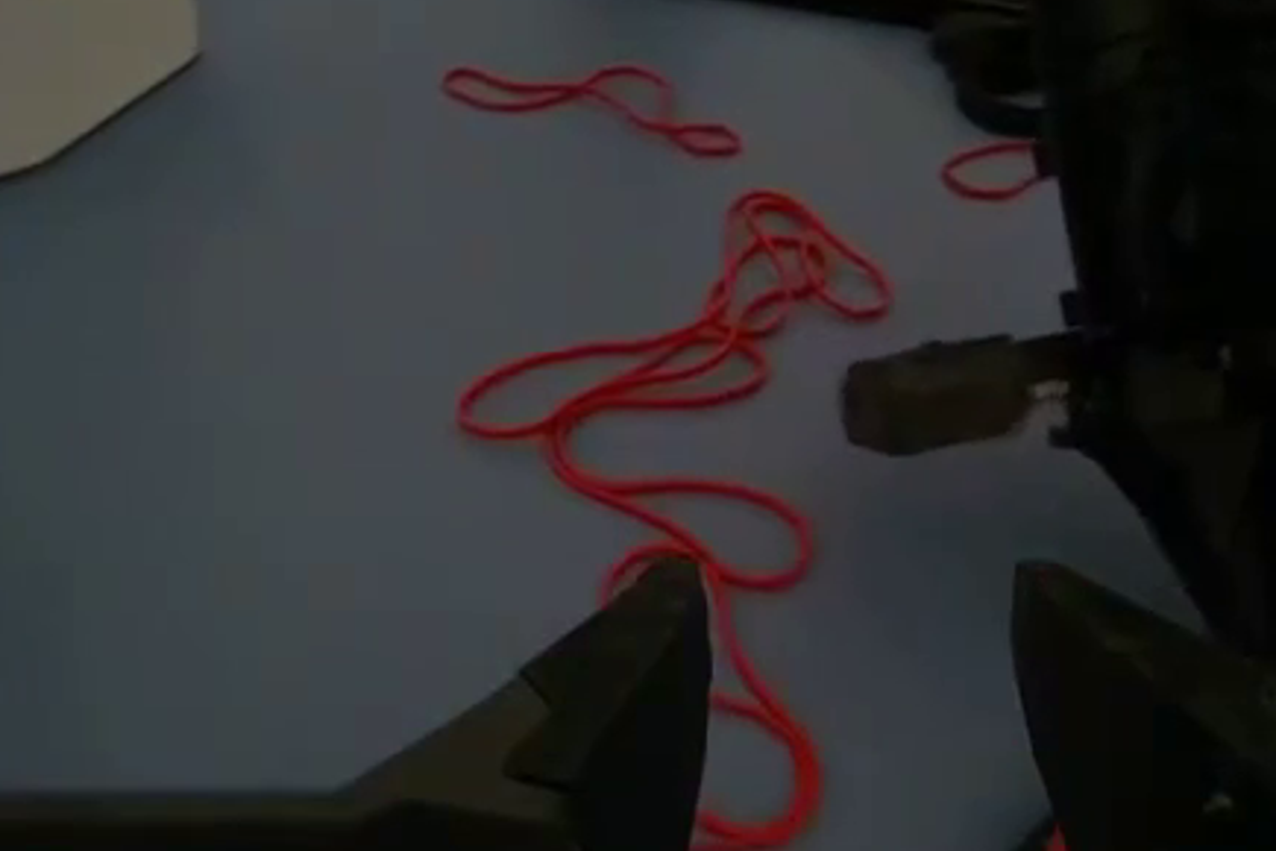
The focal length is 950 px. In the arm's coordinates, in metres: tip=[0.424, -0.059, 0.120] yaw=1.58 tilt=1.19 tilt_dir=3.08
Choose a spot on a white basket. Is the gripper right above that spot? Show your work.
White basket: at (19, 13)
Going straight down, the gripper lands: below the image
Gap right in the image ≈ -0.241 m
Gap up in the image ≈ 0.235 m
Image right, in the arm's axes = (cos(yaw), sin(yaw)) = (cos(1.58), sin(1.58)) = (-0.009, 1.000)
Image up, in the arm's axes = (-sin(yaw), cos(yaw)) = (-1.000, -0.009)
Move = gap right · image right + gap up · image up = -0.241 · (-0.009, 1.000) + 0.235 · (-1.000, -0.009) = (-0.233, -0.243) m
New position = tip + move = (0.424, -0.059) + (-0.233, -0.243) = (0.191, -0.302) m
Distance to move = √((-0.233)² + (-0.243)²) = 0.337 m
Lined up (within 0.02 m)? 0.337 ≥ 0.02, so no
